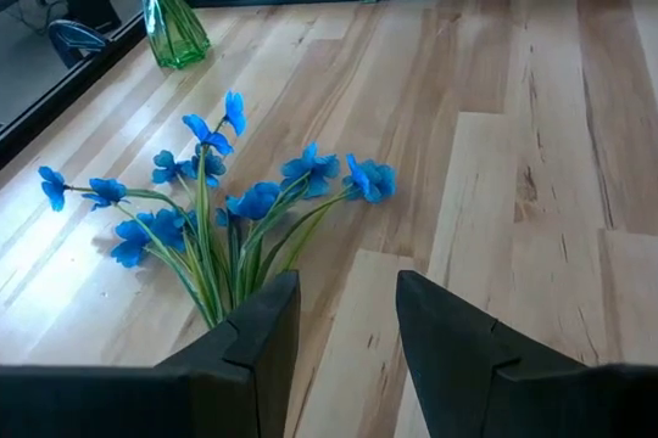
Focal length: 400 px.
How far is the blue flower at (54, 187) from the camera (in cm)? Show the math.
Actual size ≈ 3.2 cm
Opposite edges: (44, 166), (63, 204)
Apparent size = √((63 - 44)² + (204 - 166)²) = 42 px
Depth = focal length × actual size / apparent size = 400 × 3.2 / 42 = 30.5 cm
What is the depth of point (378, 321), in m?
0.216
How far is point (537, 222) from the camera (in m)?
0.237
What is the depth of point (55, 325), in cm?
25.4
